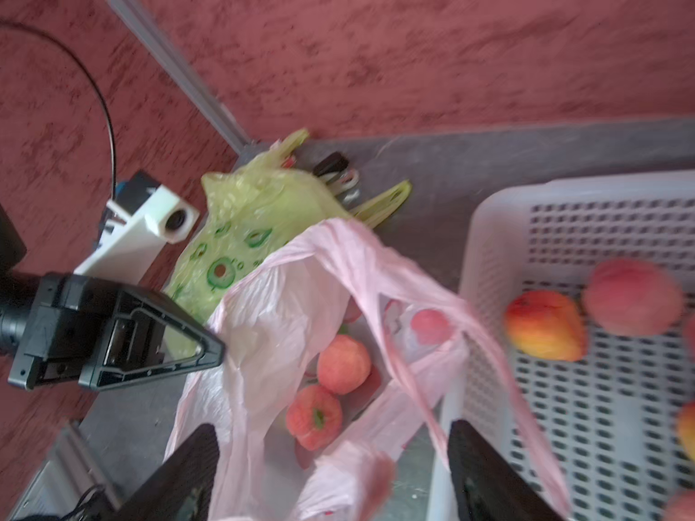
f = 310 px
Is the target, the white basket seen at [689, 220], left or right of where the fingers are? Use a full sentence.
Relative to the gripper, the white basket seen at [689, 220] is on the right.
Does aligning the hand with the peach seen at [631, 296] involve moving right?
yes
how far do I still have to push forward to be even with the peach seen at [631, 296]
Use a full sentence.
Projected onto the approach axis, the distance from the fingertips to the peach seen at [631, 296] comes to 159 mm.
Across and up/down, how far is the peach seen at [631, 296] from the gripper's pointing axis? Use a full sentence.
The sideways and vertical offset from the gripper's axis to the peach seen at [631, 296] is 254 mm right and 48 mm down.
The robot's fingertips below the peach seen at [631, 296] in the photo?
Yes.
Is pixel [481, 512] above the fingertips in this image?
No.
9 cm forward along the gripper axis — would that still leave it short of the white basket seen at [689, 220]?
yes
